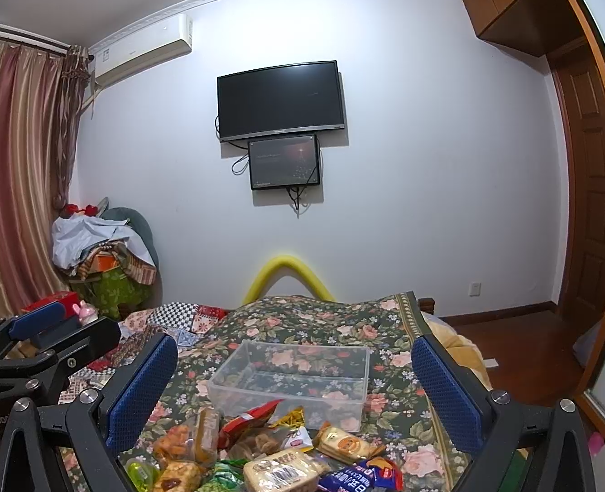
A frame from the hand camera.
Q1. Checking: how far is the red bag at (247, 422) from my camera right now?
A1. Roughly 11.5 inches from the viewpoint.

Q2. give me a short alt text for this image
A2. Robot grippers facing a clear plastic bin and a pile of packaged snacks on a floral bedspread.

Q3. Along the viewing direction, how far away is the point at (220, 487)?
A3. Somewhere near 9.1 inches.

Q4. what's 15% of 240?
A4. 15% of 240 is 36.

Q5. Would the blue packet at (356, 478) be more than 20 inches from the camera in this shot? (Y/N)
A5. N.

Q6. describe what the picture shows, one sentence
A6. A bedroom seen from behind black and blue gripper parts, with an empty clear bin and assorted snacks on a flowered bed, two dark screens on the white wall, and an air conditioner at upper left.

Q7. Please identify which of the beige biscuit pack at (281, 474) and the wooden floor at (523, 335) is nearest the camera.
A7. Closer: the beige biscuit pack

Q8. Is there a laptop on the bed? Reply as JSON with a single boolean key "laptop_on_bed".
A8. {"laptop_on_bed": false}

